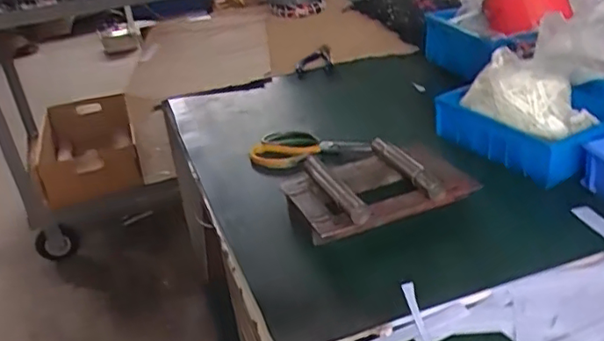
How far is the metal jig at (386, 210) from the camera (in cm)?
70.1
